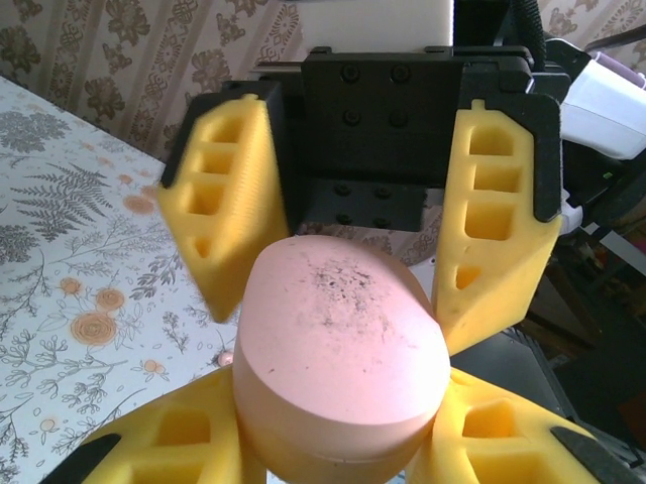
- The point at (446, 414) vs the point at (590, 104), which is nearer the lens?
= point at (446, 414)
- Under 200 millimetres from the camera, the point at (83, 338)?
= No
- depth from camera for the point at (254, 33)
Use millimetres. Digits only.
= 604
- What's the camera depth reading for the point at (357, 102), in millimetres? Digits only.
= 133
- Which would the camera see as farther away: the point at (102, 39) or the point at (194, 394)?
= point at (102, 39)
